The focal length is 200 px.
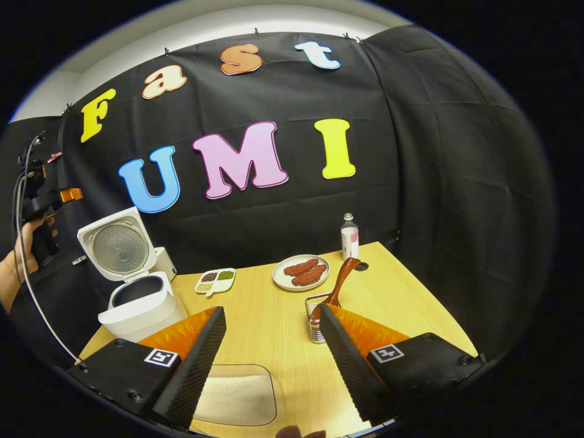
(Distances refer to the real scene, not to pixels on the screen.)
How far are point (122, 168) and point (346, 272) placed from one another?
977 mm

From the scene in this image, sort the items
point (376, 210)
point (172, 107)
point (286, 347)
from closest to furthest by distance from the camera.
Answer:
point (286, 347) → point (172, 107) → point (376, 210)

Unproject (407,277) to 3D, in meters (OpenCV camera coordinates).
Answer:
(0.375, 0.206, 0.517)

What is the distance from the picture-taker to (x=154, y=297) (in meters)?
0.34

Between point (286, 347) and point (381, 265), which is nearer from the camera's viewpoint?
point (286, 347)

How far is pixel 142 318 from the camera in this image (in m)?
0.28

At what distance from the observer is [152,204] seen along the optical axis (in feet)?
2.33

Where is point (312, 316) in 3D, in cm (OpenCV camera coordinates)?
(5.3, 24.6, 38.7)

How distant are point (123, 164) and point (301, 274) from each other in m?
0.94

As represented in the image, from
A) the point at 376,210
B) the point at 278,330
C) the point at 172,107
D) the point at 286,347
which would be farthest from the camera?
the point at 376,210

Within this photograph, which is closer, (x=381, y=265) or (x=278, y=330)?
(x=278, y=330)

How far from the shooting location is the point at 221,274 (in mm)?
716

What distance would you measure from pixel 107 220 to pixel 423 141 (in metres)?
1.28

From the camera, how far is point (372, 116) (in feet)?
2.51

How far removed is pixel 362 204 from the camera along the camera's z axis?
0.89 meters

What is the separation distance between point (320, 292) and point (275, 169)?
1.842 ft

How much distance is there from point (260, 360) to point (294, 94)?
105.6 cm

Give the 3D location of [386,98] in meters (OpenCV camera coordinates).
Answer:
(0.527, -0.723, 0.744)

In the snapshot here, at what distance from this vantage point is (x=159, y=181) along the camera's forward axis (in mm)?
698

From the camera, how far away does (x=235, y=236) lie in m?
0.85

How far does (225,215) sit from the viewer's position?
810 millimetres

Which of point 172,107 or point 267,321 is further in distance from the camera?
point 172,107

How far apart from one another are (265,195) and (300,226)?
222 millimetres
